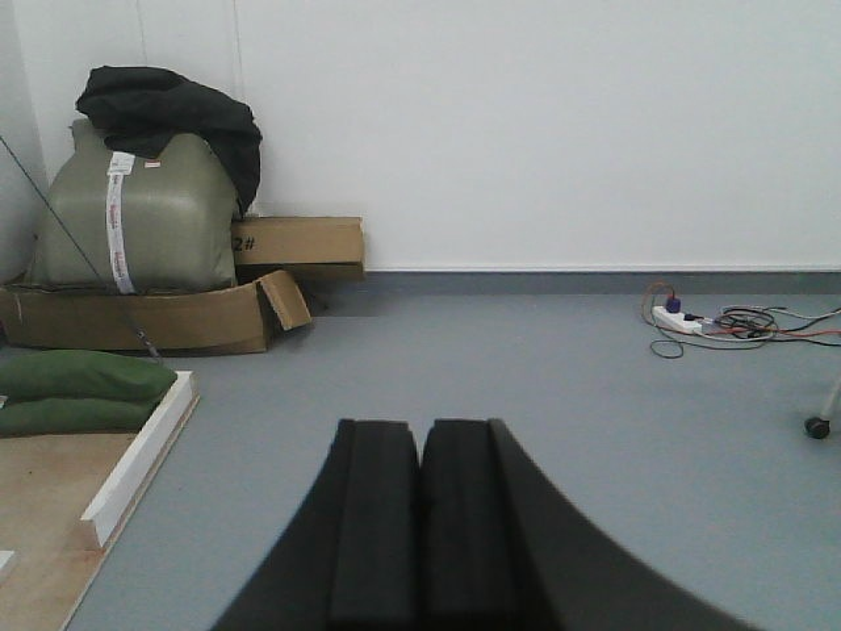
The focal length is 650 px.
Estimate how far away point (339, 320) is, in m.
2.495
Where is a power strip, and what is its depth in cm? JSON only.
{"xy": [670, 321], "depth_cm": 243.0}
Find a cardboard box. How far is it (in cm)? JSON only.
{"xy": [319, 249], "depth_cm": 236.7}
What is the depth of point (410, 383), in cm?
203.2
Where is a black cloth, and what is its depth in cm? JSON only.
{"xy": [141, 104], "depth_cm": 217.1}
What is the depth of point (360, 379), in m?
2.051
